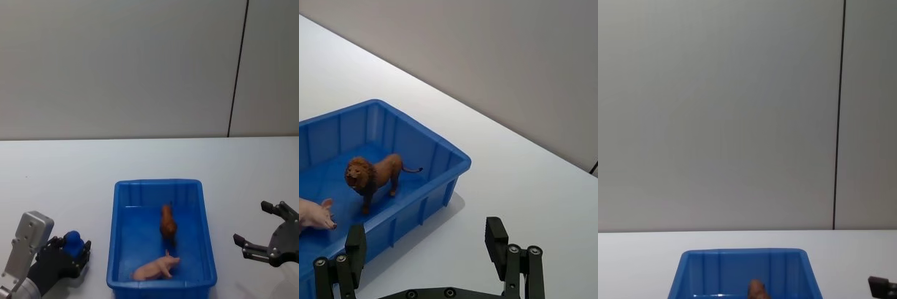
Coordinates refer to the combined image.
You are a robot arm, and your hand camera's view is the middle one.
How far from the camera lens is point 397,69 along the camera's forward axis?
0.690m

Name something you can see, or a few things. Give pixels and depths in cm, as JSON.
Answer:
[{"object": "lion", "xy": [373, 178], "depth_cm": 30.6}]

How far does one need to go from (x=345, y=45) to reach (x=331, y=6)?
143mm

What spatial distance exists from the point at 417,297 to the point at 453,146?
0.852 ft

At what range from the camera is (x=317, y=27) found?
2.627 ft

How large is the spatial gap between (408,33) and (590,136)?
43.3 cm

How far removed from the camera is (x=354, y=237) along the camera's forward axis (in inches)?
5.86

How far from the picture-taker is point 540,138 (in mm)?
557

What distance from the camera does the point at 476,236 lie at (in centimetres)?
34.9

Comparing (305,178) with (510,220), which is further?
(510,220)

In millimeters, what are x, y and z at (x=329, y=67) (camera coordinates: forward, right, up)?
(619, -266, 184)

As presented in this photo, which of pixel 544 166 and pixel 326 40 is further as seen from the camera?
pixel 326 40

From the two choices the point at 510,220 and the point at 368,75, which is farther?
the point at 368,75

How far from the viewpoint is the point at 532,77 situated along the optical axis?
1.719ft

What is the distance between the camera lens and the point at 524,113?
1.828ft

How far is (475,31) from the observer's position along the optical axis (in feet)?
1.830

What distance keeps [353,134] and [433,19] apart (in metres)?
0.338

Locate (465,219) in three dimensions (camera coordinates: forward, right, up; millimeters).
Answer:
(365, 20, -89)
